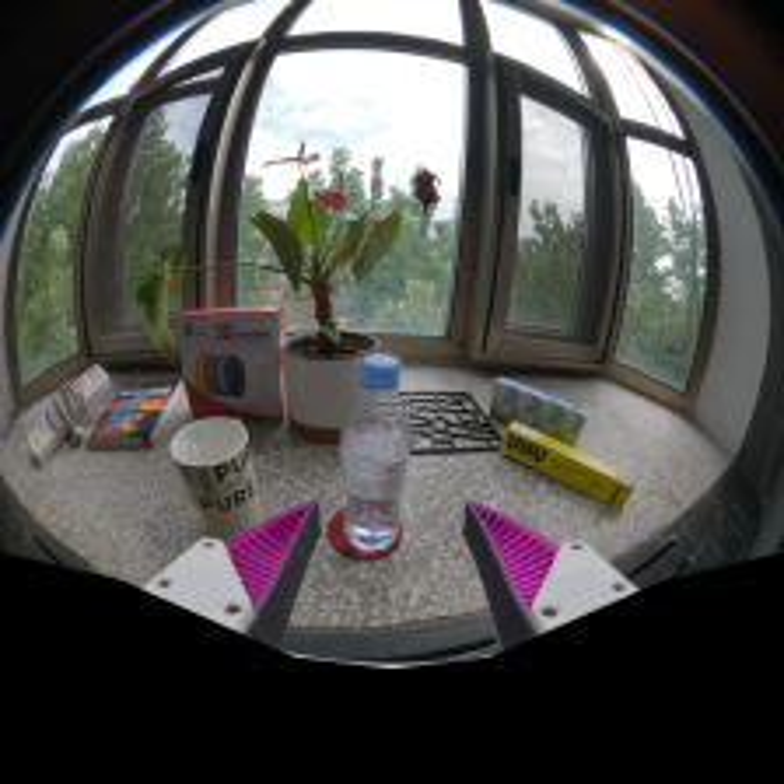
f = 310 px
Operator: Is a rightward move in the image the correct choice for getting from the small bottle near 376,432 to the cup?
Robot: no
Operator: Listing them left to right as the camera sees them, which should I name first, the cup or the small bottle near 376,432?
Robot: the cup
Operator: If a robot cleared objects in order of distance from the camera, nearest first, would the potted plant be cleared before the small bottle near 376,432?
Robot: no
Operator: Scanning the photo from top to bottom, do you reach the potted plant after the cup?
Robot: no
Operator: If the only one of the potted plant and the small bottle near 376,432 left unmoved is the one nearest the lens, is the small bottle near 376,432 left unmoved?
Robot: yes
